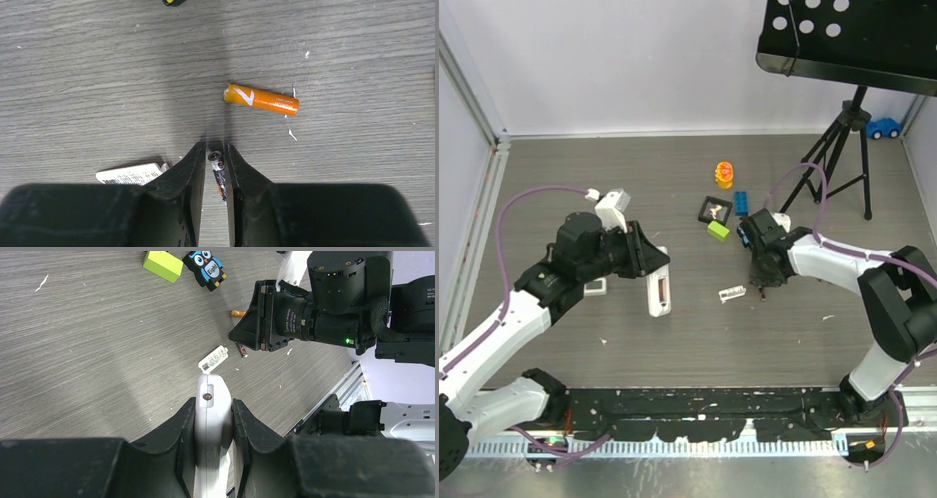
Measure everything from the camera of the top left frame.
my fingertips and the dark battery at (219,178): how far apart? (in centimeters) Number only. 2.1
